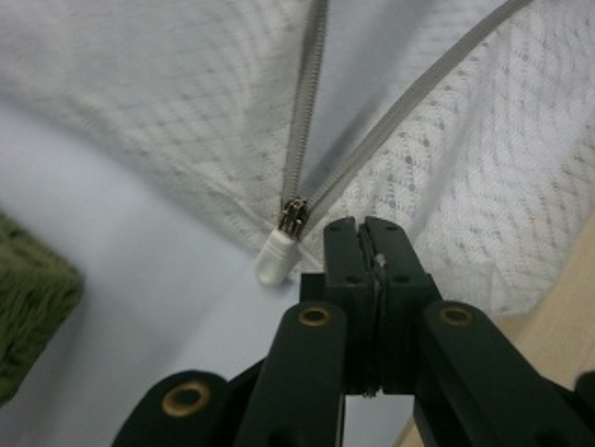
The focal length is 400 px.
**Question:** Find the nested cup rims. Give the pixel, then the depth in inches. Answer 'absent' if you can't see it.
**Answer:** absent

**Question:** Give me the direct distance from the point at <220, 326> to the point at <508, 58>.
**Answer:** About 5.1 in apart.

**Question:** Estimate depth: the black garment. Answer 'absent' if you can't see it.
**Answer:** absent

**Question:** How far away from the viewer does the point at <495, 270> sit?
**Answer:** The point at <495, 270> sits about 4.3 in away.

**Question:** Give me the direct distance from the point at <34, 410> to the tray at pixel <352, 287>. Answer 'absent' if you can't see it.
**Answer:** absent

